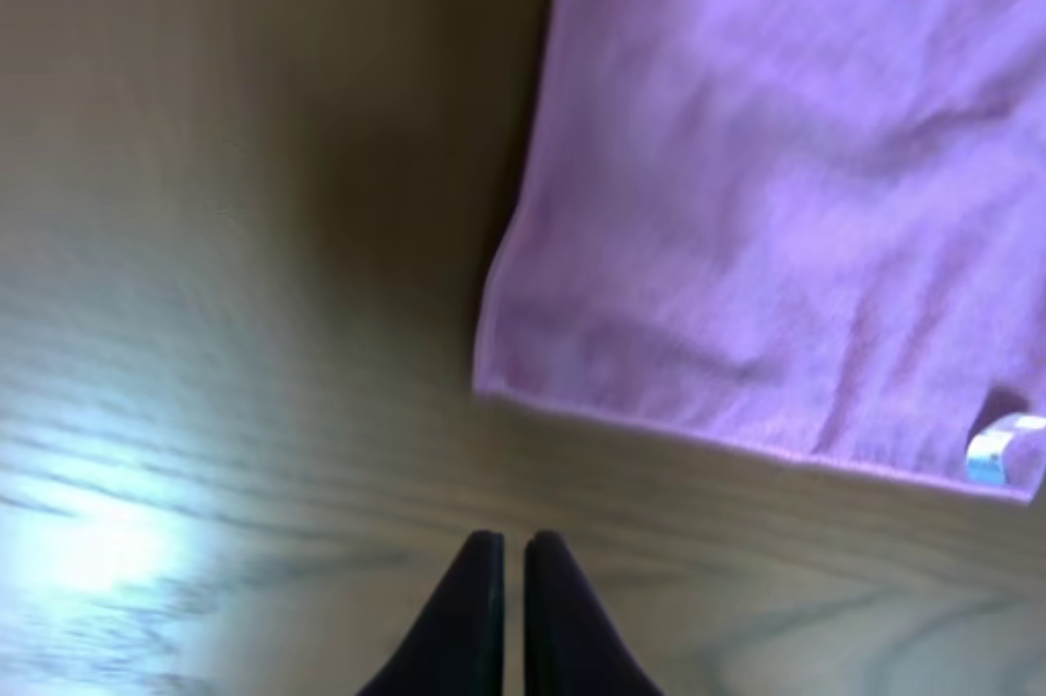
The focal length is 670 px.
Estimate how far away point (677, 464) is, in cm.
23.9
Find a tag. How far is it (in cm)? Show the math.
Position in the image: (1020, 423)
Endpoints: (974, 481), (1024, 414)
Apparent span = sqrt((1024 - 974)^2 + (481 - 414)^2) = 84 px
True span: about 3.6 cm
Distance = focal length * true span / apparent span = 670 * 3.6 / 84 = 28.7 cm
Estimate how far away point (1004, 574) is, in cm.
31.6
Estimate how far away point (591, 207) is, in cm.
21.1
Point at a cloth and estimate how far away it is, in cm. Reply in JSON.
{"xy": [842, 133], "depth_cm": 24.0}
